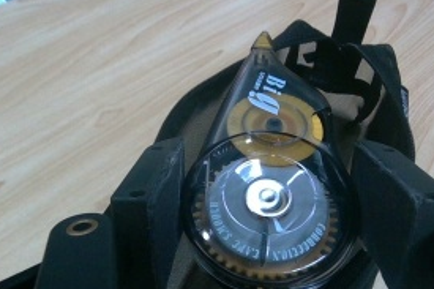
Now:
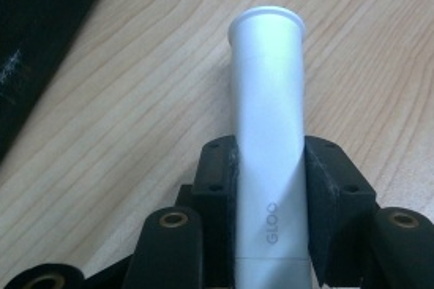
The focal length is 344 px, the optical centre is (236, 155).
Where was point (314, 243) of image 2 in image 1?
on the gripper
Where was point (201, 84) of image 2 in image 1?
out of view
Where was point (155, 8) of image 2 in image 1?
hidden
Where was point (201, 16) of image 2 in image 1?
hidden
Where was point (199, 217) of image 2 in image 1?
on the gripper
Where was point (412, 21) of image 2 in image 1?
out of view
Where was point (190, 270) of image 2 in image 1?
on the gripper
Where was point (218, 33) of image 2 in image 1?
out of view
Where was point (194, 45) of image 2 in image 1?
hidden
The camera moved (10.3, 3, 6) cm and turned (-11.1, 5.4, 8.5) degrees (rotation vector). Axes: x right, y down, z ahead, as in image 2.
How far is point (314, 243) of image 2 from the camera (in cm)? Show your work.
Same point in image 1: it moves with the camera, so can't triangulate
Estimated depth ≈ 8.9 cm
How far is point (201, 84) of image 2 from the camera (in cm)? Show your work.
Same point in image 1: out of view, so can't triangulate
Estimated depth ≈ 13.2 cm
